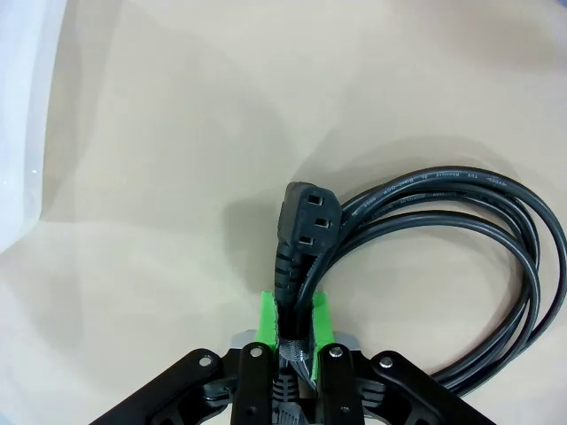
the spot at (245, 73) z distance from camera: 12.8 centimetres
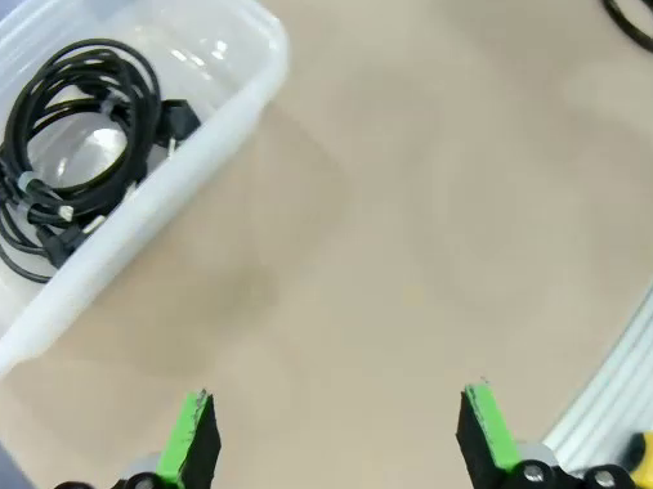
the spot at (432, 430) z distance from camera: 36.5 centimetres
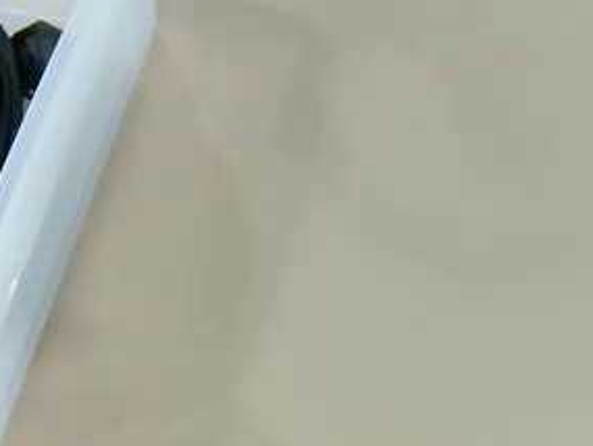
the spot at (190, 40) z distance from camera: 42.4 centimetres
